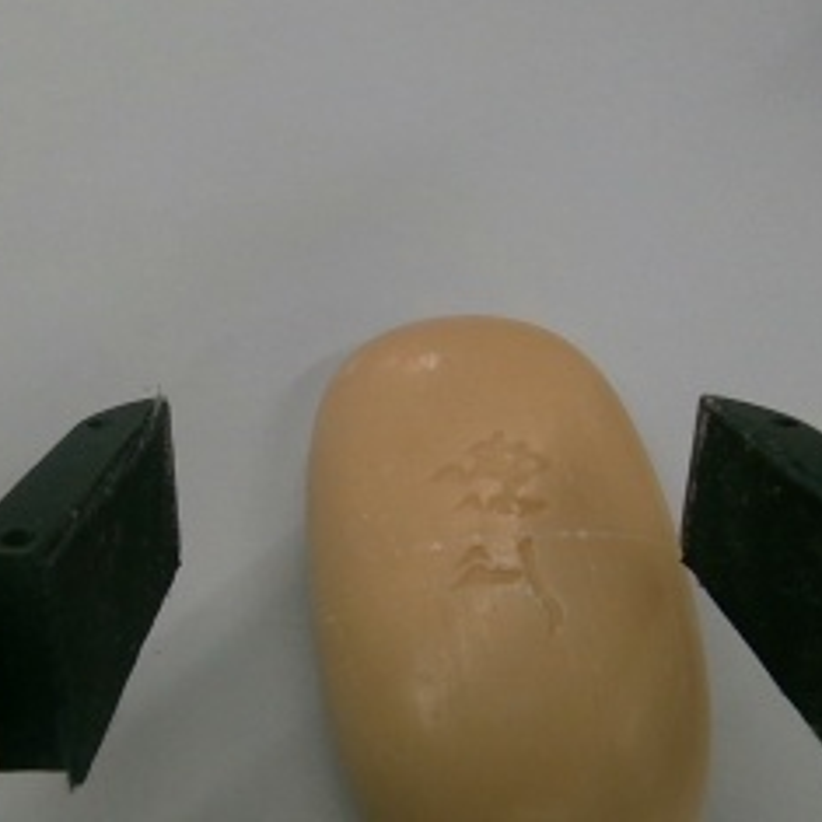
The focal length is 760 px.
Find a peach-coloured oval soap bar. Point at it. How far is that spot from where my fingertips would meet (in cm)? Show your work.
Where the fingertips would meet: pixel (418, 453), depth ≈ 11.4 cm
Peach-coloured oval soap bar: pixel (505, 603), depth ≈ 10.8 cm
Ahead = object depth - fingertip depth = 10.8 - 11.4 = -0.6 cm
Right of the fingertips ≈ 1.2 cm
Down from the fingertips ≈ 2.1 cm
Straight-line distance = √(ahead² + right² + down²) = √((-0.6)² + 1.2² + 2.1²) = 2.5 cm
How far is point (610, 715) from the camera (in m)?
0.101
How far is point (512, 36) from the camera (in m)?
0.214
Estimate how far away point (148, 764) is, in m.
0.120
